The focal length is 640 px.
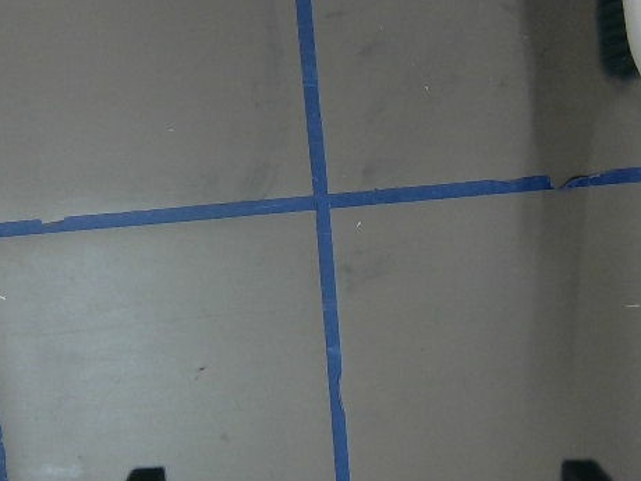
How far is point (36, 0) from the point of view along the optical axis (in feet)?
1.346

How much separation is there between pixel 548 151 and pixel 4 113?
0.359m

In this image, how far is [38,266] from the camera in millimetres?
437

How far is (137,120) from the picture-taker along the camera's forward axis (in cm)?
42.2

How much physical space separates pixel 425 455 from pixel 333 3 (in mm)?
315

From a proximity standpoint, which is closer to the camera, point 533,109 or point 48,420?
point 533,109

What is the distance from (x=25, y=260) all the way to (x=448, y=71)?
30.9cm

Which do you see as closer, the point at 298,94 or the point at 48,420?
the point at 298,94

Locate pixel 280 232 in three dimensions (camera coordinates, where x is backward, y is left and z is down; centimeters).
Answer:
(-43.4, 2.7, -0.6)

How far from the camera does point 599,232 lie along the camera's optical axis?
435 millimetres

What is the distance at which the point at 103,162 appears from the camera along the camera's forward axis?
42.6 centimetres

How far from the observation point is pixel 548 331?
44.5 centimetres

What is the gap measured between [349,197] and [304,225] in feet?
0.116

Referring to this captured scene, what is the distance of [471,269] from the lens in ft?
1.439

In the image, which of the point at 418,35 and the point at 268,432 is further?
the point at 268,432

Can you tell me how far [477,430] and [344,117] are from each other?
0.778 feet

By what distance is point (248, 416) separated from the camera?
1.491 feet

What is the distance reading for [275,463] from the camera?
46.0 centimetres

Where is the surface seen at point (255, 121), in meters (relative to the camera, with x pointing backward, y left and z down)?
(-0.423, 0.043, -0.078)

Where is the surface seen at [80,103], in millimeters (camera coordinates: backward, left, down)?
(-420, 157, -89)

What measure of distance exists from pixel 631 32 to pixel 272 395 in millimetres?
322
